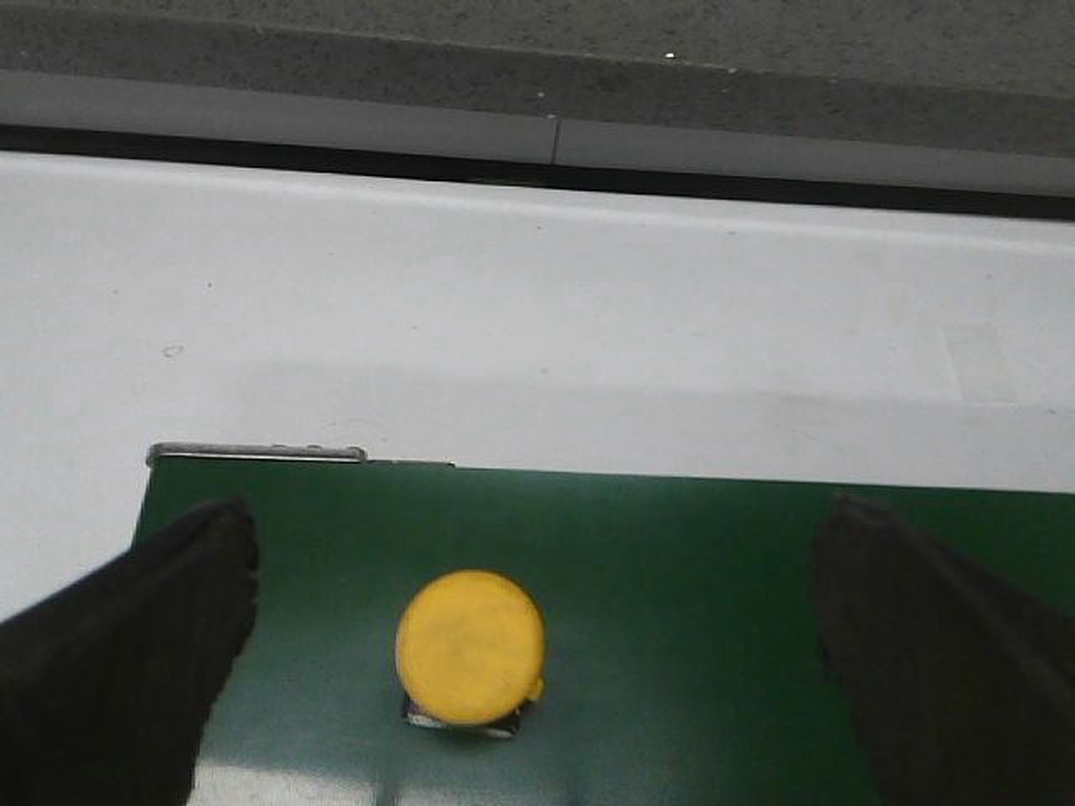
**The yellow button width?**
3.7 centimeters

**Estimate how far from the lens the yellow button is.**
21.3 centimeters

